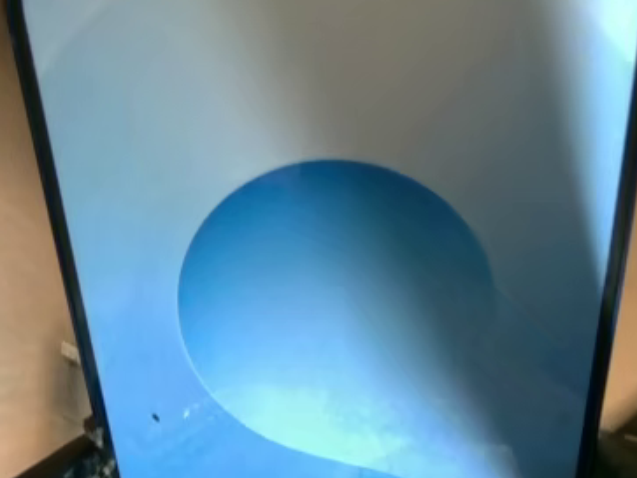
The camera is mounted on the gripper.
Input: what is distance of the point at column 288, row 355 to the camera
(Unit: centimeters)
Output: about 8.0 cm
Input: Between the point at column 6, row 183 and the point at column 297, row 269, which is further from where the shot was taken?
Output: the point at column 6, row 183
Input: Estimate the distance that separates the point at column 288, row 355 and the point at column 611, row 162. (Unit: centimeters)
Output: about 4.9 cm
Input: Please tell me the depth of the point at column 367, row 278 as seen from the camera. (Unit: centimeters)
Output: about 7.5 cm
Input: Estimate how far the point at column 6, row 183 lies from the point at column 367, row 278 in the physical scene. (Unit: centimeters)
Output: about 12.8 cm
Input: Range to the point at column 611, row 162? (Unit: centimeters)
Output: about 6.7 cm
